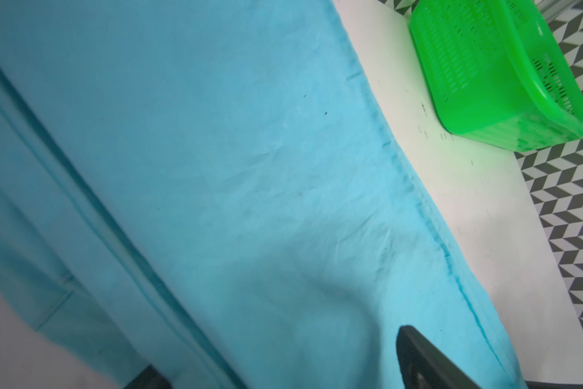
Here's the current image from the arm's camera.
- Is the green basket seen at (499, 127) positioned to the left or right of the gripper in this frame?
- right
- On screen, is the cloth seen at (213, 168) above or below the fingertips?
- above
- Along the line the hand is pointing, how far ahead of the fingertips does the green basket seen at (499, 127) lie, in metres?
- approx. 0.226 metres
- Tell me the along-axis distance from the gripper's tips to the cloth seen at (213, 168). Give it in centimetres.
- approx. 2.9 centimetres
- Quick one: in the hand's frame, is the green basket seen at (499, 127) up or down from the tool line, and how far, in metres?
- 0.044 metres up
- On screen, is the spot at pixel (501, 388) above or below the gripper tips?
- below
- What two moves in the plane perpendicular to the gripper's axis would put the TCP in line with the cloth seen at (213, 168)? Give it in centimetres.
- 3.1 centimetres left, 5.8 centimetres up
